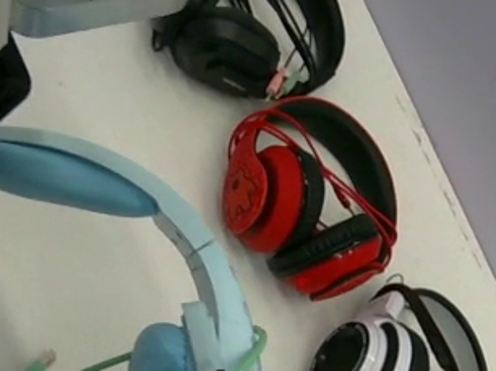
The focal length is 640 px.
Compared to 10 centimetres, is the padded ear cup @ <222, 49> wider?
No.
Range to the headphones @ <273, 191>, in centimeters?
The range from the camera to the headphones @ <273, 191> is 48.0 centimetres.
Let me check the distance from the headphones @ <273, 191> to the padded ear cup @ <222, 49>. (Unit: centimeters)
As the crow flies, the headphones @ <273, 191> to the padded ear cup @ <222, 49> is 12.7 centimetres.
What's the depth to the padded ear cup @ <222, 49>, in centimeters?
From the viewpoint of this photo, the padded ear cup @ <222, 49> is 50.8 centimetres away.
